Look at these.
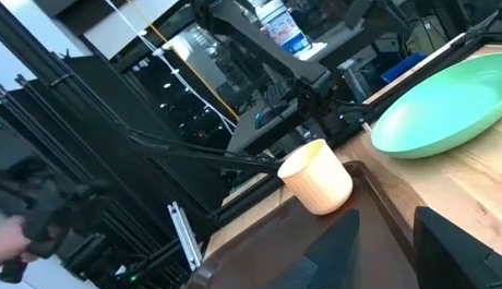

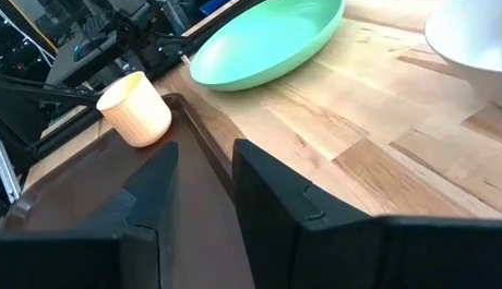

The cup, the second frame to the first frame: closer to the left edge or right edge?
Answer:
right edge
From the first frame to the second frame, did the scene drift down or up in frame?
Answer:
up
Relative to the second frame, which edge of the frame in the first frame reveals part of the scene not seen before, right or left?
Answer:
left
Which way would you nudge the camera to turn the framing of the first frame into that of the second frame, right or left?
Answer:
right
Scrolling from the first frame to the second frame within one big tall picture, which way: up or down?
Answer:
down
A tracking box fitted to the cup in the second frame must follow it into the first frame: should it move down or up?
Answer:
down
